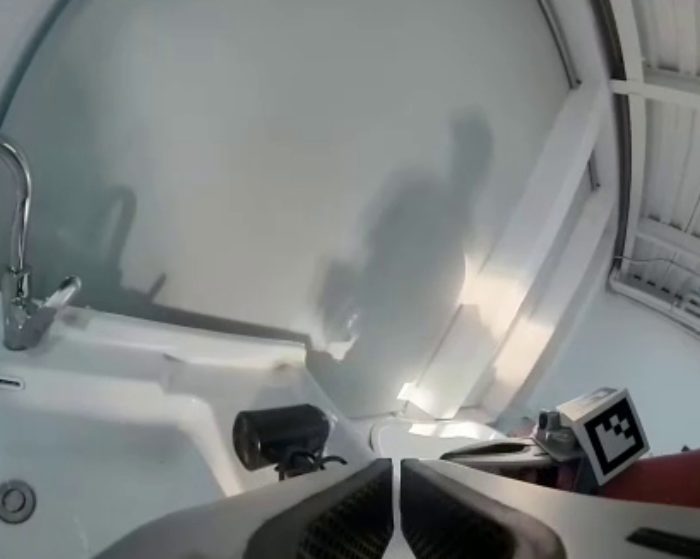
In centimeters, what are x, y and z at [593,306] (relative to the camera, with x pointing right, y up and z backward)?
(314.9, -21.0, -251.5)

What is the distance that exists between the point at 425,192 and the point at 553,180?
744 millimetres

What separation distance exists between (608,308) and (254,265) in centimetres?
401.9

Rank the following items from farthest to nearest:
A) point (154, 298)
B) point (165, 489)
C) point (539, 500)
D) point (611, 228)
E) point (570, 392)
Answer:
point (570, 392) > point (611, 228) > point (154, 298) > point (165, 489) > point (539, 500)

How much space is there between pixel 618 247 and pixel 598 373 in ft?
5.399

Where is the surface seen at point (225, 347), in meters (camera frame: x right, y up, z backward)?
(-0.231, -0.117, -0.446)

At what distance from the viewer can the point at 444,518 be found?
0.185 feet

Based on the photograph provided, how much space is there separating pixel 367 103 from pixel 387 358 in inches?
32.92

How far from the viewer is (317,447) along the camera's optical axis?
29.9 centimetres

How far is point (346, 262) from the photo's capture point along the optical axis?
721 millimetres

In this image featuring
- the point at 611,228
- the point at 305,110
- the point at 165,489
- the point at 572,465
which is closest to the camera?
the point at 572,465

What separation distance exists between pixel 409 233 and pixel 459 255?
1.030 feet

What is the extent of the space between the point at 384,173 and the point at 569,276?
1.765 metres

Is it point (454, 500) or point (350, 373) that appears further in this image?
point (350, 373)

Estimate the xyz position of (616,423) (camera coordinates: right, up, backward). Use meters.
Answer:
(0.213, -0.105, -0.120)

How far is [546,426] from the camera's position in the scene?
187mm

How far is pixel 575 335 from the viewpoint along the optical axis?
2261mm

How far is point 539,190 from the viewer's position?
1.009m

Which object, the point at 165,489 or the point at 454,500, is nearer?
the point at 454,500

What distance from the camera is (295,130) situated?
0.540 meters

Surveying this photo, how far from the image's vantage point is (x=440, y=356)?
1.147 metres

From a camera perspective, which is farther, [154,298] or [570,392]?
[570,392]

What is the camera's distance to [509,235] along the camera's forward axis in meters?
1.063
